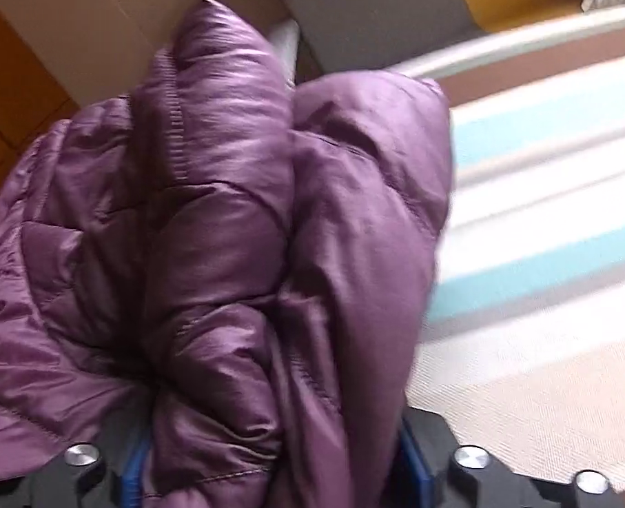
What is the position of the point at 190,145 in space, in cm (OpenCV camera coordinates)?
(-2.9, -2.6, 9.8)

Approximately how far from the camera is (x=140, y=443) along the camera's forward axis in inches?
3.20

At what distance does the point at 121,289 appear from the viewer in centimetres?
11.3

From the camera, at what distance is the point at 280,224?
9.8cm

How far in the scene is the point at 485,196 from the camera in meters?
0.157

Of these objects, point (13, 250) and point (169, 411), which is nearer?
point (169, 411)

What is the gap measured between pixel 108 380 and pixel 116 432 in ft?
0.095

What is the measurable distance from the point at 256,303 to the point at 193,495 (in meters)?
0.044

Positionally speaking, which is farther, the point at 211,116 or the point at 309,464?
the point at 211,116

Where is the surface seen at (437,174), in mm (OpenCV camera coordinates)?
(35, -22, 114)

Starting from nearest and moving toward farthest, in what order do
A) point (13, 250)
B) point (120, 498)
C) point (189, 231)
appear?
point (120, 498) → point (189, 231) → point (13, 250)

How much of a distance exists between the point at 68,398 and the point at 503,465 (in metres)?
0.110

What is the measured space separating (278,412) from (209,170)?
56mm

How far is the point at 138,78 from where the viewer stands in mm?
1275

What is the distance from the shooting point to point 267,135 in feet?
0.336

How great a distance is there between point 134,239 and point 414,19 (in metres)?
0.864

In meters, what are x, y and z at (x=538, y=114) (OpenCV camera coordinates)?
(0.109, -0.067, 0.175)

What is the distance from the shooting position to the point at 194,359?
0.274 ft

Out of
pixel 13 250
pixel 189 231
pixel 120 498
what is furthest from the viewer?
pixel 13 250

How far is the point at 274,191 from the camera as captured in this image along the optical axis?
0.098 meters

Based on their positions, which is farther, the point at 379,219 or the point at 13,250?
the point at 13,250

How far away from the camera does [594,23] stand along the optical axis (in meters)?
0.220

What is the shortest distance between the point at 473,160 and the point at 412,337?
0.375 feet
